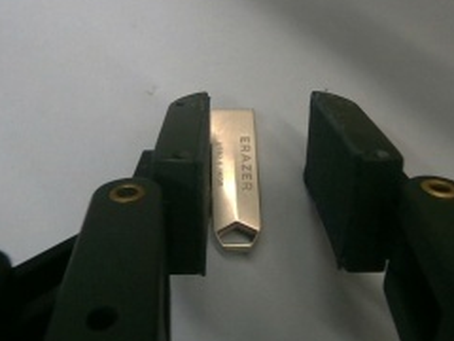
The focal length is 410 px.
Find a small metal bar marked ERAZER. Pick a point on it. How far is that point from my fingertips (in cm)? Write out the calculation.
Where the fingertips would meet: at (262, 162), depth: about 11.2 cm
Small metal bar marked ERAZER: at (237, 182), depth: about 10.2 cm
Ahead = object depth - fingertip depth = 10.2 - 11.2 = -1.0 cm
Right of the fingertips: about -0.7 cm
Down from the fingertips: about 0.5 cm
Straight-line distance = sqrt(ahead^2 + right^2 + down^2) = sqrt((-1.0)^2 + (-0.7)^2 + 0.5^2) = 1.3 cm
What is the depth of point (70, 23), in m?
0.134
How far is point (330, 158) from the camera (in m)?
0.084
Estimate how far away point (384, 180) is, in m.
0.073
